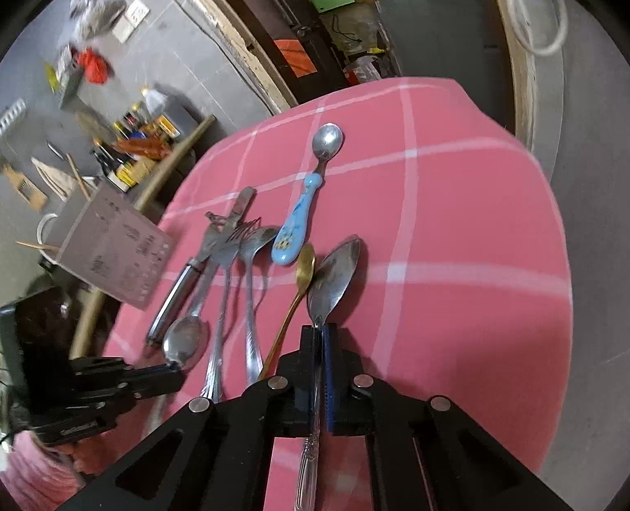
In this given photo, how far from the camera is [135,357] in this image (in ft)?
0.712

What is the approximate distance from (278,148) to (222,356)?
0.750 feet

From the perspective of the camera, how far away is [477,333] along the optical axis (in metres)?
0.091

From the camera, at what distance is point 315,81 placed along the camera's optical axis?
1.181 metres

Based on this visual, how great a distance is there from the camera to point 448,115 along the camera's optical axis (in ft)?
0.562

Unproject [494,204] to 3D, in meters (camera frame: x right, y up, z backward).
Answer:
(0.104, 0.031, -0.118)

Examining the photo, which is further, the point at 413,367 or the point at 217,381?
the point at 217,381

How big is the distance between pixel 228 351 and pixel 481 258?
16.6 cm

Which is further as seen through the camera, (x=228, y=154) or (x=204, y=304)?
(x=228, y=154)

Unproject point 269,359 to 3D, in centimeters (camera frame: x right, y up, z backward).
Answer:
(-2.7, -6.1, -13.7)

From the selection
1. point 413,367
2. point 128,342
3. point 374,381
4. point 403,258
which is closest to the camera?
point 374,381

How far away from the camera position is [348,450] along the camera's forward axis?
9.0cm

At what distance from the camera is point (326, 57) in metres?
1.079

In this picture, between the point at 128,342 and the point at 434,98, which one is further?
the point at 128,342

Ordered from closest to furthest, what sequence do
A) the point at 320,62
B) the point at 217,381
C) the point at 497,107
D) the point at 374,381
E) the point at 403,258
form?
1. the point at 374,381
2. the point at 403,258
3. the point at 217,381
4. the point at 497,107
5. the point at 320,62

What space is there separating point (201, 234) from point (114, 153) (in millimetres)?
797

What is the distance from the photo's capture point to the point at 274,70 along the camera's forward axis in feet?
1.938

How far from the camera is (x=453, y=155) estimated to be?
0.151 m

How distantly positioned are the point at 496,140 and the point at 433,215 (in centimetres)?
9.2

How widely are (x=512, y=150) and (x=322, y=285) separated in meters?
0.165

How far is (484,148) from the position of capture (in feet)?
0.457

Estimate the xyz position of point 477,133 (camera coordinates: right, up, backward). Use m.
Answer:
(0.125, 0.097, -0.149)

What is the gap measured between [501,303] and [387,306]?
0.185 feet
